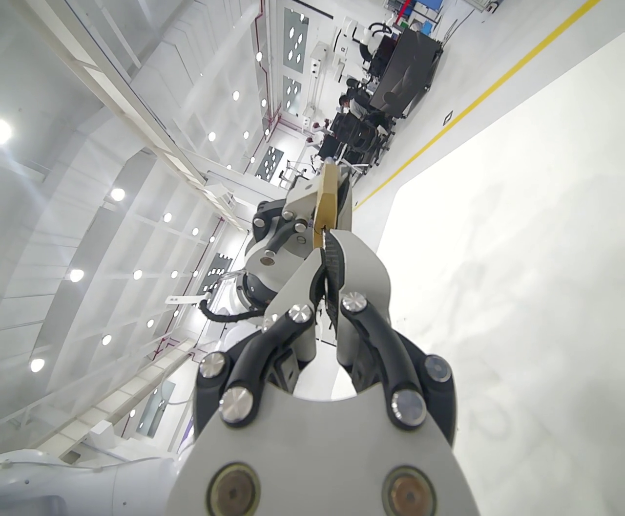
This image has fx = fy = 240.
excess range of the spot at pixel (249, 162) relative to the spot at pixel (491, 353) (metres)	6.5
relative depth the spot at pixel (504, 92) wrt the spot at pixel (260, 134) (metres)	-5.4
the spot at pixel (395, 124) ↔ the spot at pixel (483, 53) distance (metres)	2.3
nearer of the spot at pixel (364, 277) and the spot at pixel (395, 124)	spot at pixel (364, 277)
